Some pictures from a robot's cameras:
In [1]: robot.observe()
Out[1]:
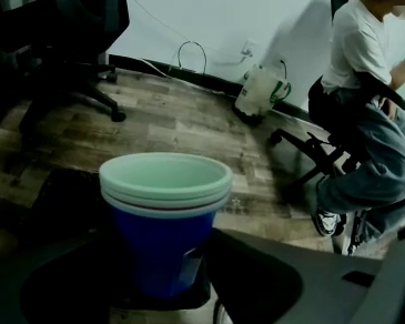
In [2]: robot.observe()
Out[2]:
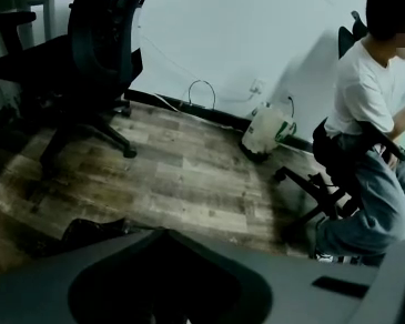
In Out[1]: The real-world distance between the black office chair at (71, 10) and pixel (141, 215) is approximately 51.5 centimetres.
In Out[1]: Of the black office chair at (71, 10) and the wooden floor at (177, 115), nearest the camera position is the black office chair.
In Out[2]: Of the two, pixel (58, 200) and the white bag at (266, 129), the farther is the white bag at (266, 129).
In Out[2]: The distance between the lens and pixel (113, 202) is 61.4 centimetres.
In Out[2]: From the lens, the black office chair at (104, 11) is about 32.9 centimetres away.
